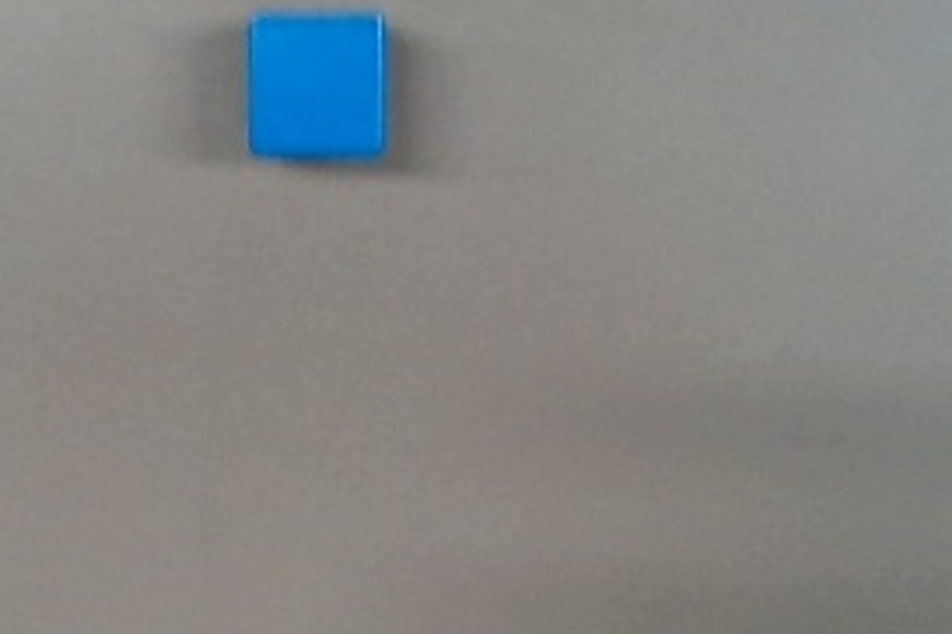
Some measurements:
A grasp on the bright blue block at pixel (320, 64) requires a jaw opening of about 0.049 m.
